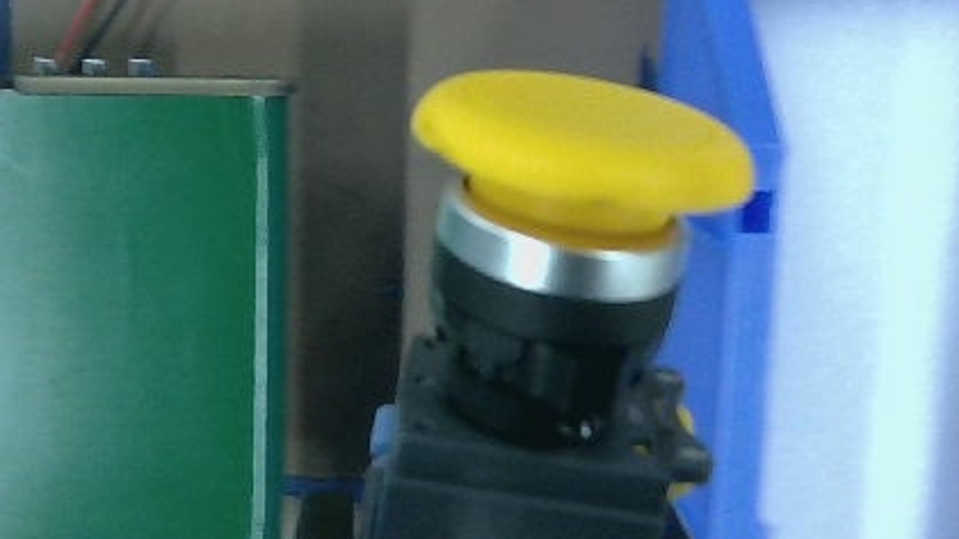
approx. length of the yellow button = 4.4cm
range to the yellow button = 12.8cm
